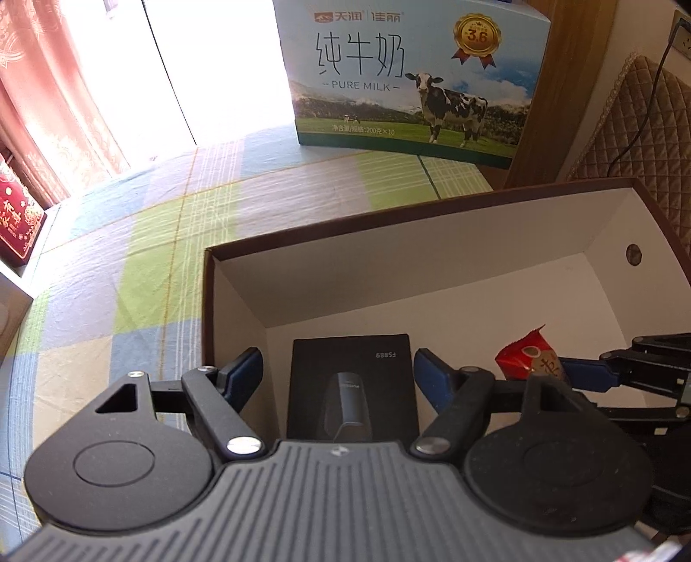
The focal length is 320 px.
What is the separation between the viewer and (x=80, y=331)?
0.912ft

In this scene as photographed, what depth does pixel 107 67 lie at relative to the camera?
2.666 feet

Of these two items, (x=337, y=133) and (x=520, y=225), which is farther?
(x=337, y=133)

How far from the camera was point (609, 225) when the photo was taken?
0.228 m

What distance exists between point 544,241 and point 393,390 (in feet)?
0.592

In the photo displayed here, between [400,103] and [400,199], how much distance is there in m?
0.110

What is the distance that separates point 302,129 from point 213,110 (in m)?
1.252

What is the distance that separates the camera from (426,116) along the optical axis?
12.56 inches

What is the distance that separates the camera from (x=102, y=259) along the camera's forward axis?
12.97 inches

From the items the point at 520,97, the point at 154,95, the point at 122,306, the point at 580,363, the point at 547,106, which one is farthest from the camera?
the point at 154,95

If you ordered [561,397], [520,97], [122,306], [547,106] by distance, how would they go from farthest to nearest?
1. [547,106]
2. [122,306]
3. [520,97]
4. [561,397]

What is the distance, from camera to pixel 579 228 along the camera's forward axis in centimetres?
22.7

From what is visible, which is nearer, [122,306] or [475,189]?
[122,306]

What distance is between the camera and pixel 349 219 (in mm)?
176

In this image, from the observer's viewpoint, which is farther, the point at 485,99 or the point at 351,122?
the point at 351,122

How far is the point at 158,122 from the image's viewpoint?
120.1 centimetres

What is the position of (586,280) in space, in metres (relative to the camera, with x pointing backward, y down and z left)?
(-0.261, 0.005, -0.255)

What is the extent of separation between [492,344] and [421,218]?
136 mm

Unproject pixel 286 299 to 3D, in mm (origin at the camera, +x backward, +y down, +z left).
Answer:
(-229, 17, 38)

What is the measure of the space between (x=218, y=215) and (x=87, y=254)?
0.679 feet

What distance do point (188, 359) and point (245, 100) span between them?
4.722ft

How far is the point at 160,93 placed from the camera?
3.670 feet

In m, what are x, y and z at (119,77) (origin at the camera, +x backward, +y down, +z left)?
(-0.894, -0.804, 0.893)
